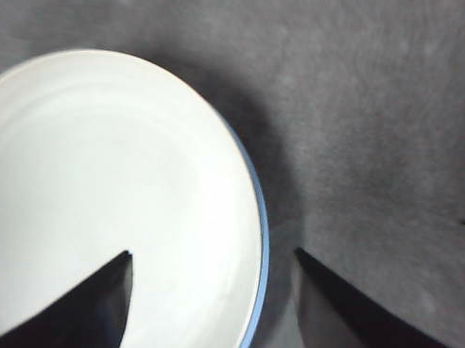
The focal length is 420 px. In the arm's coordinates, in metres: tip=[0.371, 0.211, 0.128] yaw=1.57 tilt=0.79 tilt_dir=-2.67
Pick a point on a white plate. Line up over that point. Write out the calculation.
White plate: pixel (87, 156)
Going straight down, the gripper lands at: (275, 276)
Gap right in the picture: about -0.114 m
Gap up in the picture: about 0.071 m
Picture right, in the arm's axes = (cos(yaw), sin(yaw)) = (cos(1.57), sin(1.57)) = (0.001, 1.000)
Picture up, in the arm's axes = (-sin(yaw), cos(yaw)) = (-1.000, 0.001)
Move = gap right * picture right + gap up * picture up = -0.114 * (0.001, 1.000) + 0.071 * (-1.000, 0.001) = (-0.071, -0.114) m
Goal = tip + move = (0.371, 0.211) + (-0.071, -0.114) = (0.300, 0.097) m
Distance to move = sqrt((-0.071)^2 + (-0.114)^2) = 0.134 m
Lined up before the move (within 0.02 m)? 0.134 >= 0.02, so no
